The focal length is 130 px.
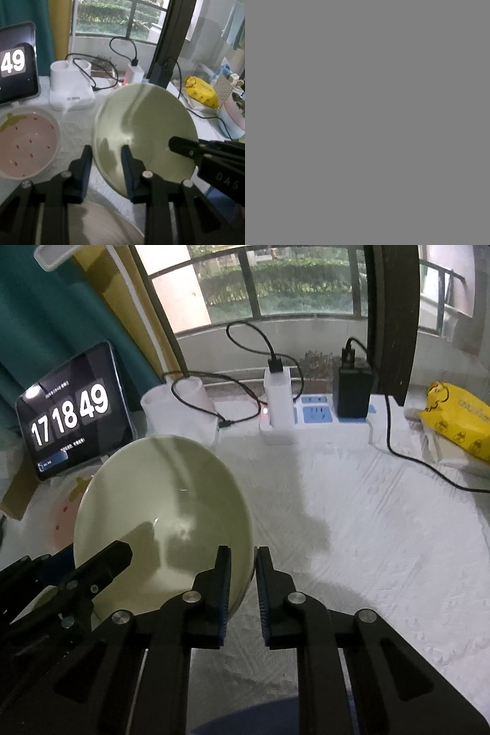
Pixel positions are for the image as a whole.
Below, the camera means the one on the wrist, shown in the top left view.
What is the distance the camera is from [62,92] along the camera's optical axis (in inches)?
10.62

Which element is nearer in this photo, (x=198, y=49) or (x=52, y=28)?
(x=52, y=28)

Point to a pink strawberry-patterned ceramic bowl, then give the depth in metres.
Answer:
(25, 144), 0.180 metres

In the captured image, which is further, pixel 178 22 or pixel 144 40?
pixel 144 40

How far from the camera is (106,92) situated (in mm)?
330

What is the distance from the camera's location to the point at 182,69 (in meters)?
1.981

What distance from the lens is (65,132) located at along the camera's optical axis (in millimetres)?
228

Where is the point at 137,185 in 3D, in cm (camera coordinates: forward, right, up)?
(7.6, 1.0, -3.9)

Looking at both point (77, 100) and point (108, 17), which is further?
point (108, 17)

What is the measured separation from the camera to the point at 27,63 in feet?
0.691

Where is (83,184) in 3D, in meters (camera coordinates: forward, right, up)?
(0.077, -0.024, -0.040)

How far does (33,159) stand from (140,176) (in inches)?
7.12

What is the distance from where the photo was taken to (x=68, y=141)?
0.216m

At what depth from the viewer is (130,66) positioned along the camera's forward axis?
0.285 m

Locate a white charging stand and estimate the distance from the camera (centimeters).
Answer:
(72, 84), 26.7 centimeters

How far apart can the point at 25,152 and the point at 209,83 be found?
627 millimetres

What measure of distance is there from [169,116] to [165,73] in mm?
189

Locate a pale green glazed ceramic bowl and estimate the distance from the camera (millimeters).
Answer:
(143,136), 181 millimeters

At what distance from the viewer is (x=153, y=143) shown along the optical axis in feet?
0.584

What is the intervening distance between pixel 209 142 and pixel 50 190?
0.156 metres
